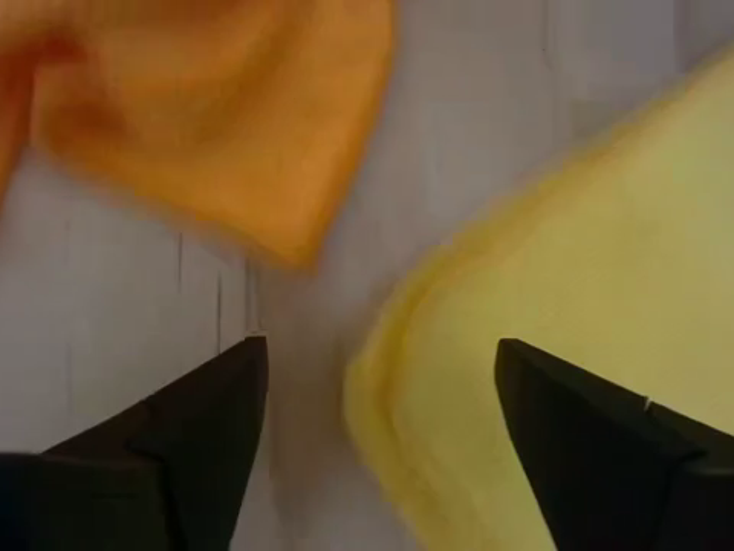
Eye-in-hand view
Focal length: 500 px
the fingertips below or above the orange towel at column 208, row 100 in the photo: below
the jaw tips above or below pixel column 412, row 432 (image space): above
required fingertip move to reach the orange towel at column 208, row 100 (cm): left: 4.0 / up: 5.5 / forward: 1.7
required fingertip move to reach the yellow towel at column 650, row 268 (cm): right: 7.1 / up: 1.3 / forward: 2.9
